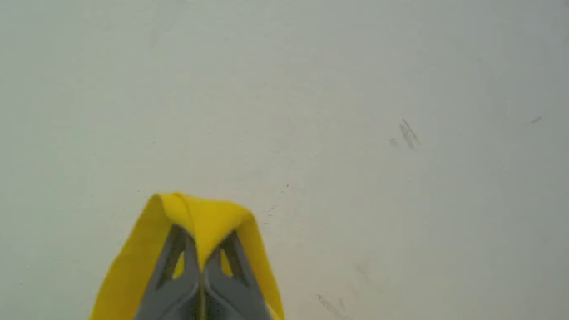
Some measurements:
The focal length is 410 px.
Which of the spot at pixel column 424, row 224 and the spot at pixel column 78, row 243 is at the front, depth-wise?
=> the spot at pixel column 78, row 243
distance from camera to the spot at pixel column 369, row 84?
=> about 24.0 centimeters
camera to the spot at pixel column 6, row 22 distance pls
=> about 19.2 centimeters
Give the depth of the spot at pixel column 152, row 170 relative to the camera.
=> about 21.5 centimeters
The spot at pixel column 501, row 41 is how far from the spot at pixel column 152, row 170?
=> about 20.9 centimeters
The spot at pixel column 6, row 22 and the spot at pixel column 369, row 84: distance?
=> about 19.7 centimeters
